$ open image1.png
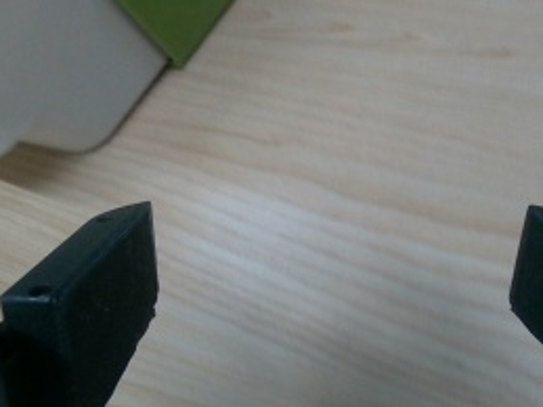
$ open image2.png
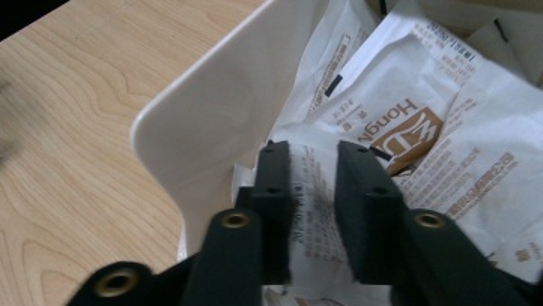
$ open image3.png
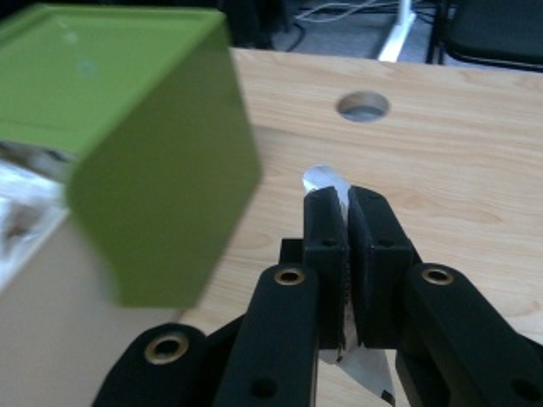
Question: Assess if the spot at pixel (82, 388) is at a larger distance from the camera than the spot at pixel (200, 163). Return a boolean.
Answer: False

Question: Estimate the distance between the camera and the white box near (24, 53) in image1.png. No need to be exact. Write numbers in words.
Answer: Seventeen centimetres.

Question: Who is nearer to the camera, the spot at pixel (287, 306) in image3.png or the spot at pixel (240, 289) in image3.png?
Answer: The spot at pixel (287, 306) in image3.png.

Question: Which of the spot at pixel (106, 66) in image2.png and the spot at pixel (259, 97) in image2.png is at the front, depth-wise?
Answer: The spot at pixel (259, 97) in image2.png.

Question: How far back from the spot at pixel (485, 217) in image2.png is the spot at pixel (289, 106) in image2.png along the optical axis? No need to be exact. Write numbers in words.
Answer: Four centimetres.

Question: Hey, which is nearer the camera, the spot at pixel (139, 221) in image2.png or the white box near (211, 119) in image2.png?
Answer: The white box near (211, 119) in image2.png.

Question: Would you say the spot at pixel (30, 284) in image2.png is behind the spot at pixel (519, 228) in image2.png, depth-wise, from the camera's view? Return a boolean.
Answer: True

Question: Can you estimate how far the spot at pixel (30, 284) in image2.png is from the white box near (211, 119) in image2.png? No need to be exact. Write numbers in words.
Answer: Seventeen centimetres.

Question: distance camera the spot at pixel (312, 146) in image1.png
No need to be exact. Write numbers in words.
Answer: Twenty-one centimetres.

